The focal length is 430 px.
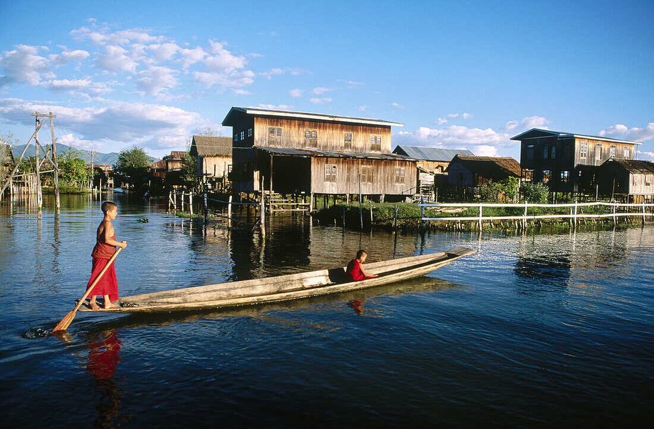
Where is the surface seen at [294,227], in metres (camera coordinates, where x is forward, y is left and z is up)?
(25.88, 1.99, -0.77)

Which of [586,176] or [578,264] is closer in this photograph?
[578,264]

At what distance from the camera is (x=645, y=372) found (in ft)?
22.6

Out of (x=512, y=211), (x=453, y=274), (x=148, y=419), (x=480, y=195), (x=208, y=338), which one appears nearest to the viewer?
(x=148, y=419)

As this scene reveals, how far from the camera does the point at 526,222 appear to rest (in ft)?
96.5

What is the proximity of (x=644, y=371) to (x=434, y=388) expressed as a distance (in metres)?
3.62

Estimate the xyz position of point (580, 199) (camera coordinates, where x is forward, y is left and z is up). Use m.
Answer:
(43.00, -25.47, 1.46)

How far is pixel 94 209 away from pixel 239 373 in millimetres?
34539

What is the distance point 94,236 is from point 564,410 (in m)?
20.1

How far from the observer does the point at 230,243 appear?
63.0 ft

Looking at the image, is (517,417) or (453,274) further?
(453,274)

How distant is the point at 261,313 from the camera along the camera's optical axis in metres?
9.16

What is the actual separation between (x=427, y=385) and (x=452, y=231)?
20.4 m

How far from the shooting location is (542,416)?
5.59m

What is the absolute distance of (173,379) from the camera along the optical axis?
6254 mm

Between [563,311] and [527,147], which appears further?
[527,147]

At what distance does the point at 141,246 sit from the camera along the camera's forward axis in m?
17.5

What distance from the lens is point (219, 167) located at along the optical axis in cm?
5291

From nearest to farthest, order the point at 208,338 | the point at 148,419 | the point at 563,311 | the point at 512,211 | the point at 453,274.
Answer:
the point at 148,419 < the point at 208,338 < the point at 563,311 < the point at 453,274 < the point at 512,211

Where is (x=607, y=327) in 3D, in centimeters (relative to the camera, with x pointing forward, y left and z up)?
(888, -582, -235)

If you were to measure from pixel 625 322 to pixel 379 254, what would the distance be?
29.6 feet

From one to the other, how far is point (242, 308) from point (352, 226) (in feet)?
57.9

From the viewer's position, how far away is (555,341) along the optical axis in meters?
8.02
